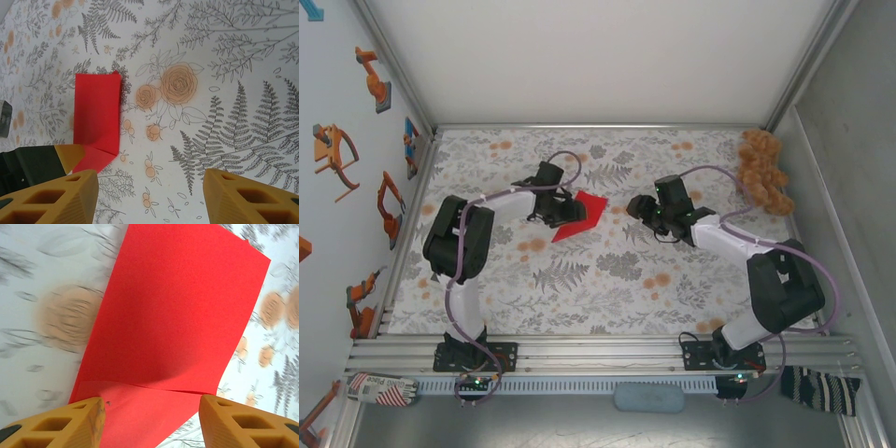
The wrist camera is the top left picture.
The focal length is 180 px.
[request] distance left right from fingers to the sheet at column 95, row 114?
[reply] left: 0.074 m
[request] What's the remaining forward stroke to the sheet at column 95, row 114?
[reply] ~0.155 m
